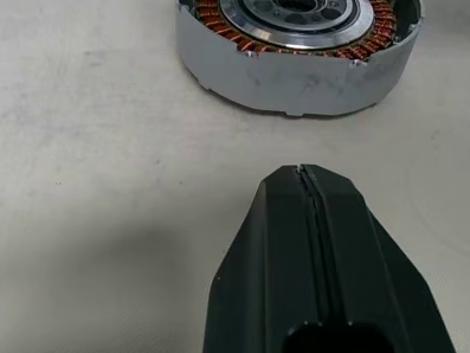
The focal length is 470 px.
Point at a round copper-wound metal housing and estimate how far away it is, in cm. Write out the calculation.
Position in the image: (296, 33)
Edges: (177, 10), (411, 52)
Apparent size = sqrt((411 - 177)^2 + (52 - 10)^2) = 238 px
Real size ≈ 8.3 cm
Distance from the camera = focal length * real size / apparent size = 470 * 8.3 / 238 = 16.4 cm
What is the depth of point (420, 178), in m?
0.15
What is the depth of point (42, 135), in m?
0.15
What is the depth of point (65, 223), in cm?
12.8
